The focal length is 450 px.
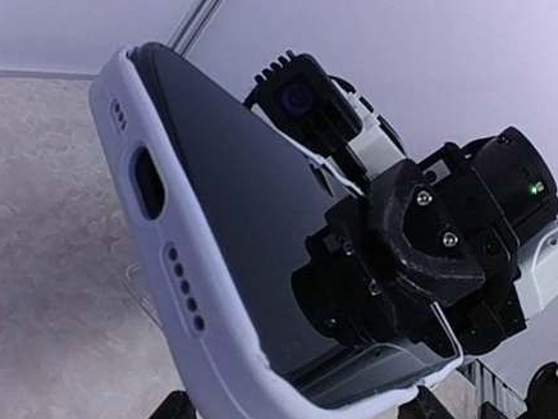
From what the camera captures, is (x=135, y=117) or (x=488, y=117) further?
(x=488, y=117)

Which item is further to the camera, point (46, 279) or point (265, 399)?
point (46, 279)

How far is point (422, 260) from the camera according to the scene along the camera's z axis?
14.5cm

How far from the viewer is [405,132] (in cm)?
64.2

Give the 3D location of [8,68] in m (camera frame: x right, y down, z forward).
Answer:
(-0.348, -0.175, 0.489)

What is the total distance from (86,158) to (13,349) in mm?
253

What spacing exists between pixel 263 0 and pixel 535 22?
0.431m

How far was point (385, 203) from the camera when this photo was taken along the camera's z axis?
15.3cm

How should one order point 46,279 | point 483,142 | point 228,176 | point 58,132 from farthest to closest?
point 58,132 > point 46,279 > point 483,142 > point 228,176

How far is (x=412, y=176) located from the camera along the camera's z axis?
186mm

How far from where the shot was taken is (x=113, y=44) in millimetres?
617

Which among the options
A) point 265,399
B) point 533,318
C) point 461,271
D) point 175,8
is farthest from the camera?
point 175,8

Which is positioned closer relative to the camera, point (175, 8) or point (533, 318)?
point (533, 318)

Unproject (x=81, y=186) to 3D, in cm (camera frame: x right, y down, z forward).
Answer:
(-19.2, -2.1, 41.1)

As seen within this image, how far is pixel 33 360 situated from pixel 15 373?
17 mm

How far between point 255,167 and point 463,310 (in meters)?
0.245

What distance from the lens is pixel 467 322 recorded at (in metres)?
0.282

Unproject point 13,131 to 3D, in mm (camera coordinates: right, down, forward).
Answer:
(-268, -75, 398)

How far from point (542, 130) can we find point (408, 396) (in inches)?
24.12

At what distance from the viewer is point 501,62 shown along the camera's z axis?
0.567m

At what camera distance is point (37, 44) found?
0.499 m

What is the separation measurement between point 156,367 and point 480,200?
247 mm

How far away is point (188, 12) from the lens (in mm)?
710
